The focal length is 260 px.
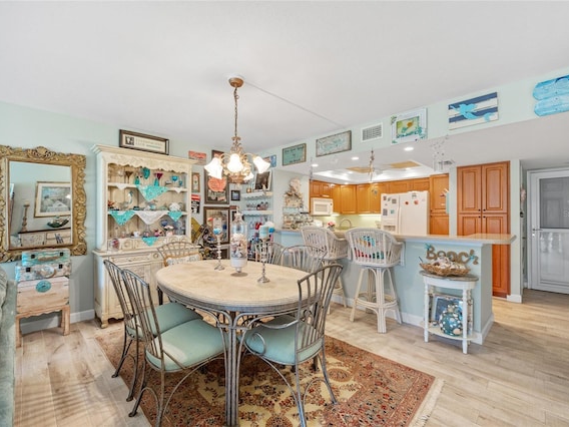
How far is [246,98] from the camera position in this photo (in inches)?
103

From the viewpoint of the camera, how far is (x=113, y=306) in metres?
2.98

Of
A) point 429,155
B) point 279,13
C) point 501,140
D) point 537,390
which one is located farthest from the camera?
point 429,155

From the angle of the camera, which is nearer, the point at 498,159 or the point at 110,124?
the point at 110,124

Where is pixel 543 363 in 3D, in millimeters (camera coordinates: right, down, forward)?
(2221, 1288, 2313)

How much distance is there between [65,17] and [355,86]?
2.13 meters

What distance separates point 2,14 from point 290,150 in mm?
3184

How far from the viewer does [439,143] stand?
3003mm

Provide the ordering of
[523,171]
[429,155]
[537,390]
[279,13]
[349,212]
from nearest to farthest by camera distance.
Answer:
1. [279,13]
2. [537,390]
3. [429,155]
4. [523,171]
5. [349,212]

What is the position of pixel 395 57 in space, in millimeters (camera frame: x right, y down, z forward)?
(820, -1160, 1977)

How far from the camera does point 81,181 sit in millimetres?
3101

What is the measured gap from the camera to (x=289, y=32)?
169cm

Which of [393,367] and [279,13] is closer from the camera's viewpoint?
[279,13]

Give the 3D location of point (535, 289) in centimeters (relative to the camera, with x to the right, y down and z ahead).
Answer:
(436, 132, 469)

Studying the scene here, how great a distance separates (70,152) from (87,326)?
2.04m

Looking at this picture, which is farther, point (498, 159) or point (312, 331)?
point (498, 159)

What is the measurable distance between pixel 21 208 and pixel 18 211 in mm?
40

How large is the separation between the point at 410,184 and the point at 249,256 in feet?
12.7

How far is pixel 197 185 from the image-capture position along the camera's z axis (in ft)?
13.9

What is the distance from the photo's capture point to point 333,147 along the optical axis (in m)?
3.59

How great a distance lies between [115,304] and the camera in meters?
2.99

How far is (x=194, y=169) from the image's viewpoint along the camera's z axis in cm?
423

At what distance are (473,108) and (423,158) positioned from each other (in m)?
1.28
